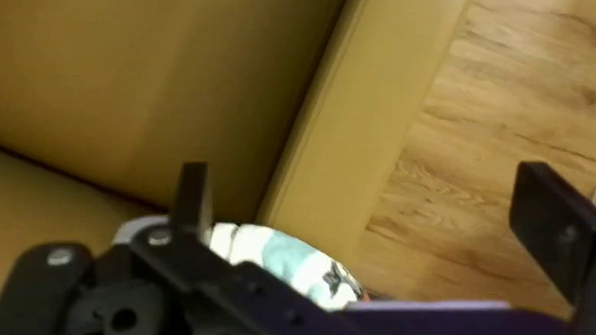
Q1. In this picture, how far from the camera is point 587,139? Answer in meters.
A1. Somewhere near 1.274 meters.

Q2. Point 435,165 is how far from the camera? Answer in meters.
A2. It's about 1.304 meters away.

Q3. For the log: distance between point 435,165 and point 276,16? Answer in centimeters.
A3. Just about 67.8 centimeters.

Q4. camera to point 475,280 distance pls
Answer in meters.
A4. Its depth is about 1.395 meters.

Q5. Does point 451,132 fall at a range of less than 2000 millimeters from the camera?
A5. Yes

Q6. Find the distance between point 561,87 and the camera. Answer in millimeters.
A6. Approximately 1237 millimeters.

